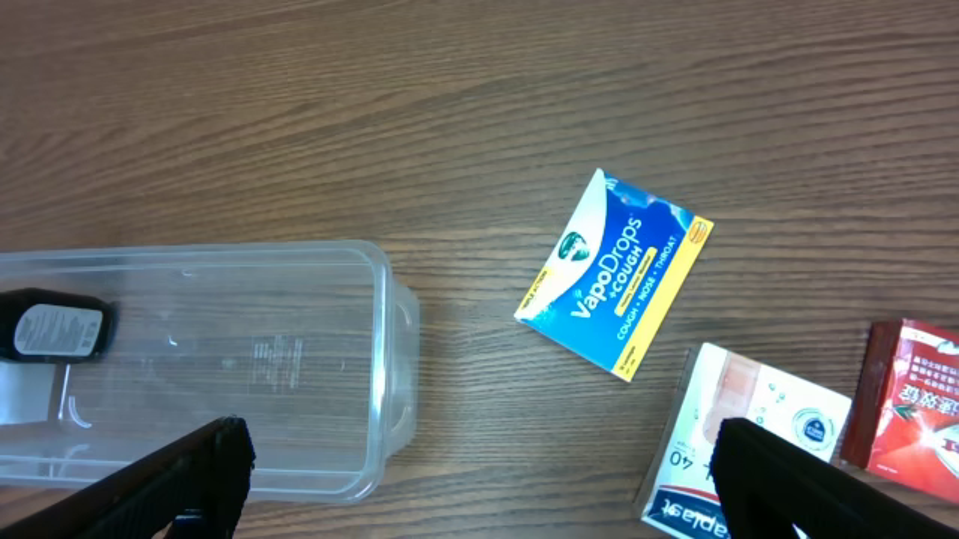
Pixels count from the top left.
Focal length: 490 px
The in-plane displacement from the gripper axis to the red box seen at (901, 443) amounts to 22.8 cm right and 12.2 cm down.
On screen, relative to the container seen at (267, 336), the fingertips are lower.
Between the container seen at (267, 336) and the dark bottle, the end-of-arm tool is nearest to the container.
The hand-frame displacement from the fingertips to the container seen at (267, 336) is 15.9 cm left, 12.9 cm down and 23.9 cm forward.
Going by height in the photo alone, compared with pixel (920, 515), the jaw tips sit higher.
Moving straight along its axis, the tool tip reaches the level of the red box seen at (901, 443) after 12.6 cm.
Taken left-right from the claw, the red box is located 22.8 cm right.
